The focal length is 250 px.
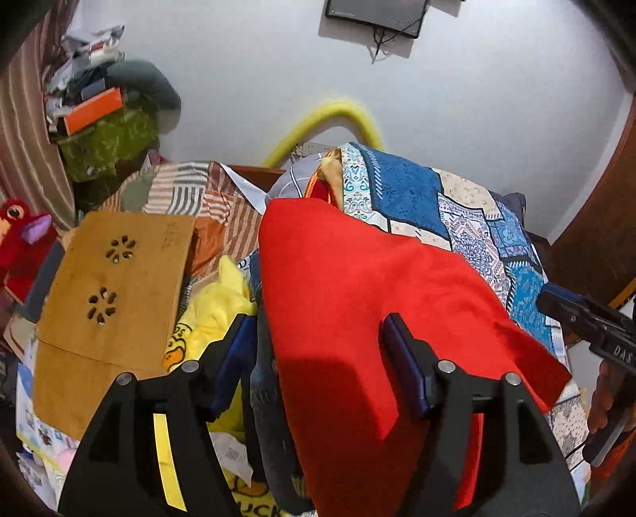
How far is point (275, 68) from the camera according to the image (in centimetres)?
86.2

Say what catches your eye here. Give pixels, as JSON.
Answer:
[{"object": "red garment", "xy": [357, 286]}]

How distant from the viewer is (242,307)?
1.126ft

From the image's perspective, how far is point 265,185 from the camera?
692 mm

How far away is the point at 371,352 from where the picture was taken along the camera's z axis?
3.85 inches

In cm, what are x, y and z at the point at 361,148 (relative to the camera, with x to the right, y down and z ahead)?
(9.1, -22.5, 47.4)

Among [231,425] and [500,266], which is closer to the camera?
[231,425]

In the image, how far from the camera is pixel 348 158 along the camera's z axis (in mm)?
423

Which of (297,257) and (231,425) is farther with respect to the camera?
(231,425)

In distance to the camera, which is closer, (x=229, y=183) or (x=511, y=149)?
(x=229, y=183)

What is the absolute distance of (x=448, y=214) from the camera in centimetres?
50.7

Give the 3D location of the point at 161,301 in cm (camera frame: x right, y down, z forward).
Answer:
(-29.2, 8.4, 37.9)

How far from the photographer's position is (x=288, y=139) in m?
1.147

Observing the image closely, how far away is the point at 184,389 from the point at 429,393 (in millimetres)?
77

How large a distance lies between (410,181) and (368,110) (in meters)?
0.788

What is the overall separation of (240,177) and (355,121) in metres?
0.719

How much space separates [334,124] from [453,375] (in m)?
1.220

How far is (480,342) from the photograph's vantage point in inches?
5.19
